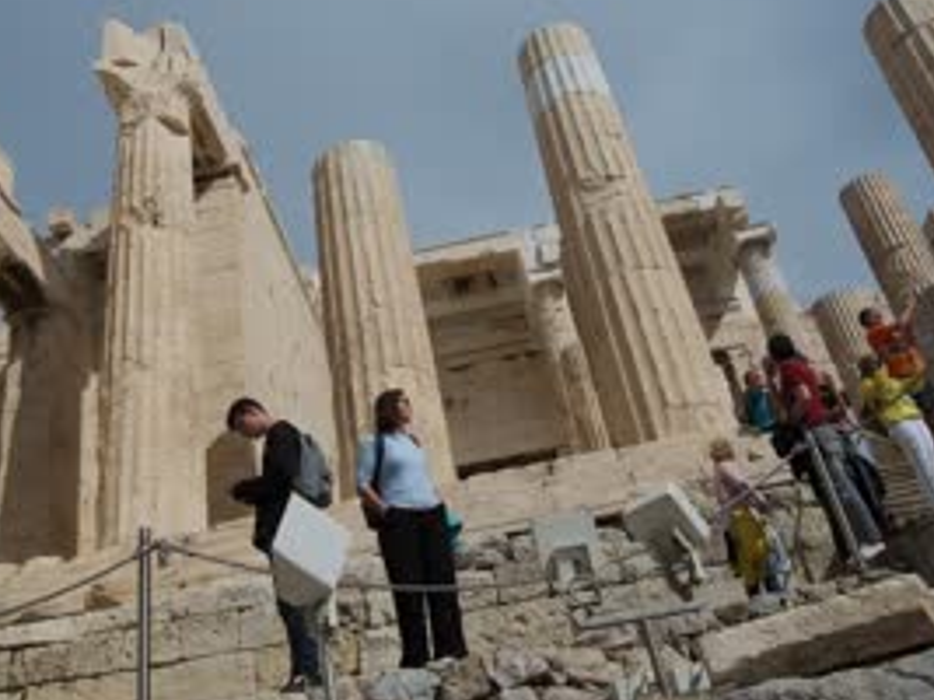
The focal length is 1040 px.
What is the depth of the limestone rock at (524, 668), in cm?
500.4
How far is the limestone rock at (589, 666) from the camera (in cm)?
529.9
